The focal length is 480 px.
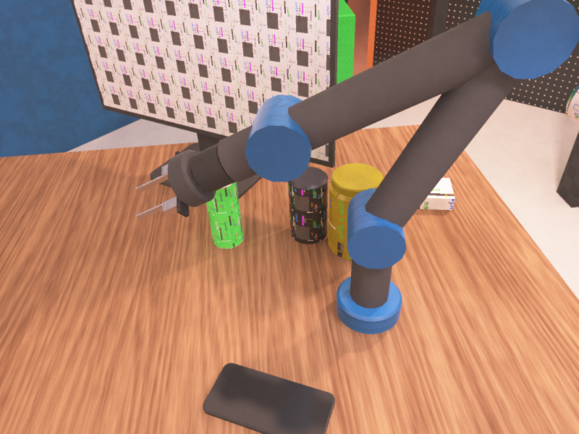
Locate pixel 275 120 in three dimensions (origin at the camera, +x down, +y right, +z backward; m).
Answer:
(-0.101, -0.015, -0.499)

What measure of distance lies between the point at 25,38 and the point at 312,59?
84.93 inches

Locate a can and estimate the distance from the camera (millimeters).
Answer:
(309,206), 769 millimeters

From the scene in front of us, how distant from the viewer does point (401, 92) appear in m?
0.466

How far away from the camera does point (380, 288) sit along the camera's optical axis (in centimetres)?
63.8

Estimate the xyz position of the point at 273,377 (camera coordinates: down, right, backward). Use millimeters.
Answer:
(207, -20, -610)

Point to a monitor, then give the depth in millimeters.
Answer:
[209, 61], 848 millimeters

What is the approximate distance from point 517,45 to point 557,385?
42.5cm

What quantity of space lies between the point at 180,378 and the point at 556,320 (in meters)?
0.528

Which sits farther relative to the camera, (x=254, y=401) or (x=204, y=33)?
(x=204, y=33)

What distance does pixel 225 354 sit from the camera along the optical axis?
65.2 cm

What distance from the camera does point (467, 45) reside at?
437mm

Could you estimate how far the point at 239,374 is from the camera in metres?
0.616

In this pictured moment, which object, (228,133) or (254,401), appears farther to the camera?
(228,133)

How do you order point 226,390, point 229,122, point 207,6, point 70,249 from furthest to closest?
point 229,122 > point 70,249 > point 207,6 > point 226,390

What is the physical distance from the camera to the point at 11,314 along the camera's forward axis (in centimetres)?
72.4

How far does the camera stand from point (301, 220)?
0.791 metres

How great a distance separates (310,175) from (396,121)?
2225 millimetres

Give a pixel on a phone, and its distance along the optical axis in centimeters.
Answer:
(268, 402), 58.3 centimeters

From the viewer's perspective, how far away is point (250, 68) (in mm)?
811
